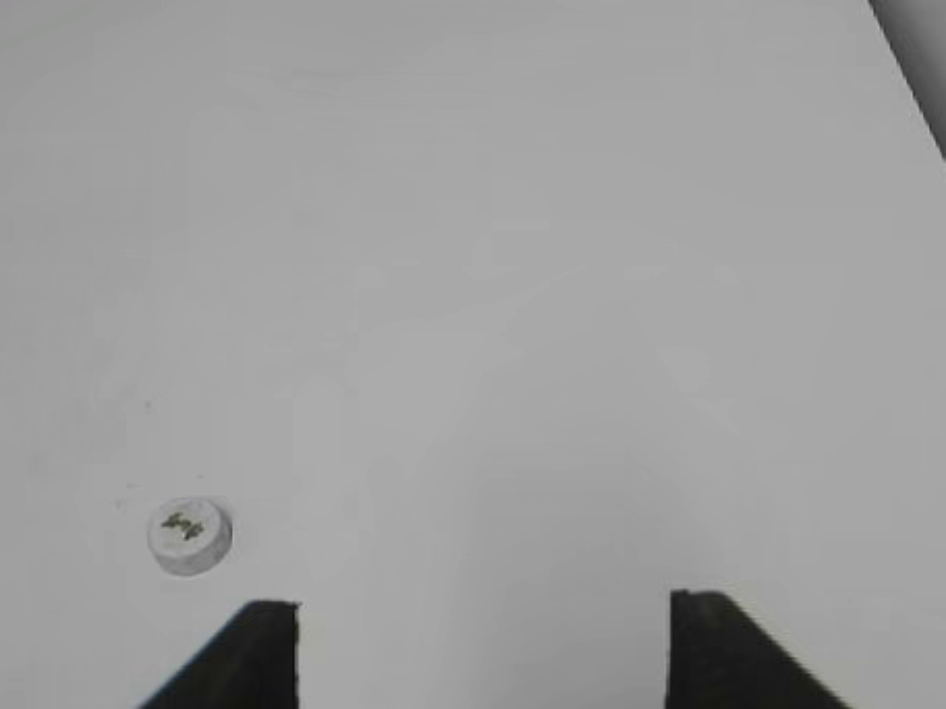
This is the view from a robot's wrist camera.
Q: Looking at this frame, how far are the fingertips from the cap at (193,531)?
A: 29.3 centimeters.
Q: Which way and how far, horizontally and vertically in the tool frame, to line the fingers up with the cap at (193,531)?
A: Left by 10.8 centimeters and down by 11.4 centimeters.
